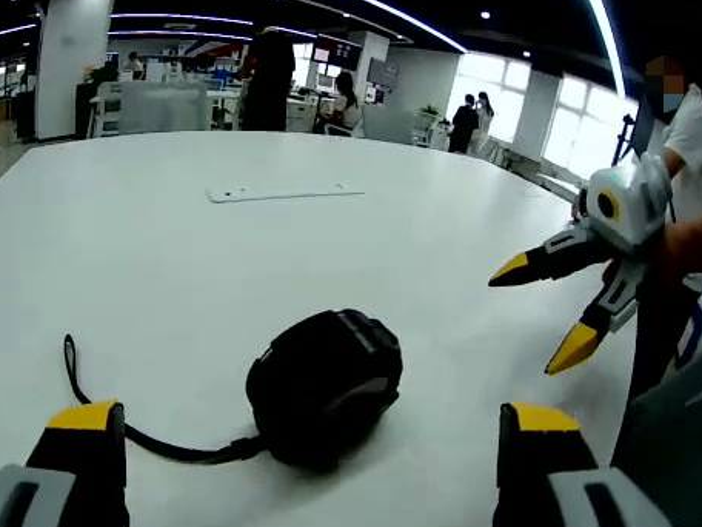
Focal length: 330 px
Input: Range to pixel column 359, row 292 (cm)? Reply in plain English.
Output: Looks like 33.8 centimeters.
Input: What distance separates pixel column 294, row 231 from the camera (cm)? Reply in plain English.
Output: About 42.3 centimeters from the camera.
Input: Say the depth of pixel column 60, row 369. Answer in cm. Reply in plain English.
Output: About 15.5 centimeters.
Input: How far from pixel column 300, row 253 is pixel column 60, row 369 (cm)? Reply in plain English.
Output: Close to 28.2 centimeters.
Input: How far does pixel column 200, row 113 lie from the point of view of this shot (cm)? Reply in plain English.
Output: Estimated at 136.4 centimeters.
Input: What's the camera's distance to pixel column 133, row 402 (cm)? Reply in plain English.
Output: That's 16.2 centimeters.
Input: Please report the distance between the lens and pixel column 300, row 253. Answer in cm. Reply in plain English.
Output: Its depth is about 37.6 centimeters.
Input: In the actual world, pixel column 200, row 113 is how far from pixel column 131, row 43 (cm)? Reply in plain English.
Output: I get 575.7 centimeters.
